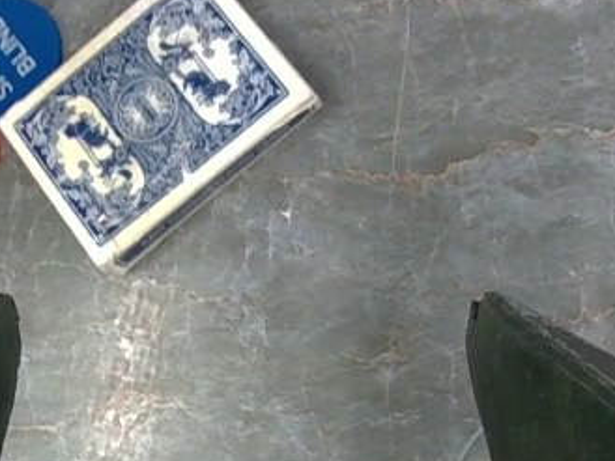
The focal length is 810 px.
### Looking at this photo, what's the depth of point (324, 454)?
A: 26.0 centimetres
B: 50.6 centimetres
A: 26.0 centimetres

### Looking at this photo, what's the depth of point (384, 420)?
A: 25.8 centimetres
B: 102.9 centimetres
C: 41.0 centimetres
D: 64.9 centimetres
A: 25.8 centimetres

### Looking at this photo, what's the depth of point (58, 204)?
A: 13.1 centimetres
B: 26.2 centimetres
B: 26.2 centimetres

### Looking at this photo, what's the depth of point (485, 417)?
A: 8.9 centimetres
B: 22.8 centimetres
C: 14.2 centimetres
D: 36.6 centimetres
C: 14.2 centimetres

### Looking at this photo, what's the depth of point (328, 254)?
A: 26.7 centimetres
B: 19.0 centimetres
C: 37.6 centimetres
A: 26.7 centimetres

### Looking at this photo, what's the depth of point (599, 202)?
A: 78.9 centimetres
B: 37.4 centimetres
C: 54.3 centimetres
D: 25.7 centimetres
D: 25.7 centimetres

### How far does point (27, 208) lie from the point of view of this shot?
A: 28.4 centimetres
B: 93.2 centimetres
C: 51.5 centimetres
D: 15.7 centimetres
A: 28.4 centimetres

### Compute the norm of the vector from point (27, 208) to point (58, 204).
2.9 centimetres

